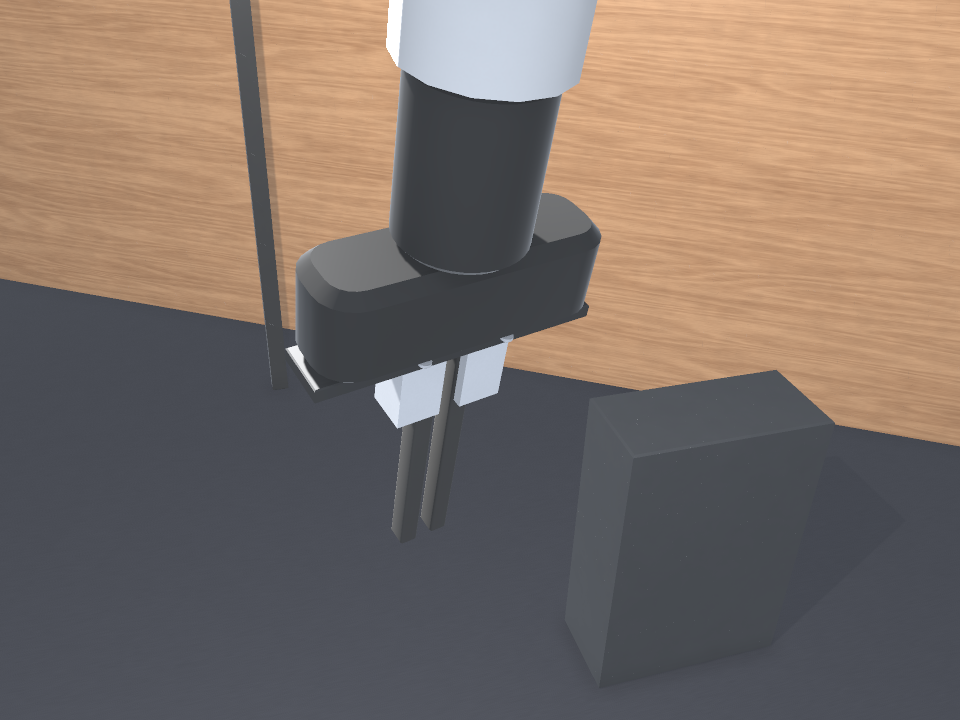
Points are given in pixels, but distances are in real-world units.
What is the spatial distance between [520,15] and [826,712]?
1988 millimetres

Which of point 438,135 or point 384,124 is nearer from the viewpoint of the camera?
point 438,135

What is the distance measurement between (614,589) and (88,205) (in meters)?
2.413

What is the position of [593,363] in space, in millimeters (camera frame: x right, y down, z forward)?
(374, 12, 2922)

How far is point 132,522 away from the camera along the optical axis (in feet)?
7.580

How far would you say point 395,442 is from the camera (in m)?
2.640

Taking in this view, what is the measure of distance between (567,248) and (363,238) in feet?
0.227

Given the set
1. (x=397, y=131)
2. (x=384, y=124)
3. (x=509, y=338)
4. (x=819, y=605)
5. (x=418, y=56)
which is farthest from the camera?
(x=384, y=124)

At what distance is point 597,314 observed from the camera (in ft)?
9.280

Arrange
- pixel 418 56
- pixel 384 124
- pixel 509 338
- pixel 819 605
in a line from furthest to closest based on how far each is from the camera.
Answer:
pixel 384 124
pixel 819 605
pixel 509 338
pixel 418 56

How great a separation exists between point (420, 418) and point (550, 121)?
0.125 metres

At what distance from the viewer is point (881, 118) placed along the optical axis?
2315 millimetres

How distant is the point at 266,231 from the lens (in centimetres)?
257.9

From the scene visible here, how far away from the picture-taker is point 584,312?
340mm

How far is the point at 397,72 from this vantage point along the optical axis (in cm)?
261.6

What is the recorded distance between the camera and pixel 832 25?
7.349 feet

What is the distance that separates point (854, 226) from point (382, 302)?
247.5 centimetres

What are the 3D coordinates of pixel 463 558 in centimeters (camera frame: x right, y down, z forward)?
(-4.2, 50.0, 223.4)

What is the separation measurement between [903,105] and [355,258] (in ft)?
7.830

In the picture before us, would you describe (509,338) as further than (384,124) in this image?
No

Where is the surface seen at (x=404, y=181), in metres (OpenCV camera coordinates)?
(-0.023, -0.053, 0.265)

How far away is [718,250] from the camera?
2.613 meters
